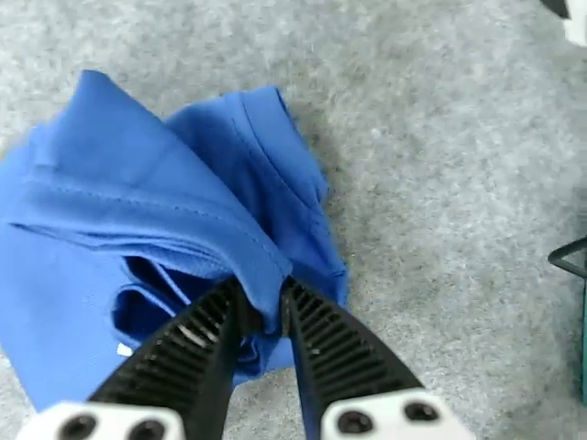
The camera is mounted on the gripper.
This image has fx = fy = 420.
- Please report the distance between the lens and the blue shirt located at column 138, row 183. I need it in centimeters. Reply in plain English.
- Close to 12.4 centimeters.
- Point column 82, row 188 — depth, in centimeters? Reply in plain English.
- Close to 12.2 centimeters.
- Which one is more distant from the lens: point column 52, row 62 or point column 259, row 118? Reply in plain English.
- Point column 52, row 62 is farther.
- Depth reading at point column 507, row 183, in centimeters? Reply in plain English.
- I'd say 21.3 centimeters.
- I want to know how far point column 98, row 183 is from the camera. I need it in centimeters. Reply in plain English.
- 12.2 centimeters from the camera.
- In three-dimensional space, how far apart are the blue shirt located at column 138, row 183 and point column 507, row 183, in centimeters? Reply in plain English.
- 18.1 centimeters or so.
